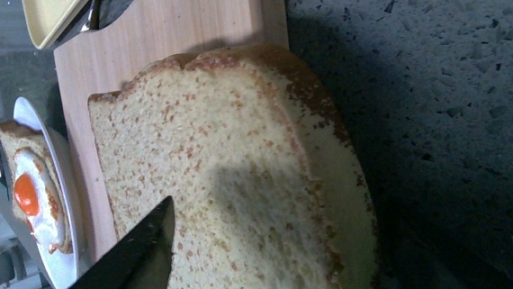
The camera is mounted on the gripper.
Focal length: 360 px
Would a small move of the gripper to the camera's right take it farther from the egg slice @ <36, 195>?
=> Yes
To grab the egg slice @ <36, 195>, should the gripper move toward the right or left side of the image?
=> Left
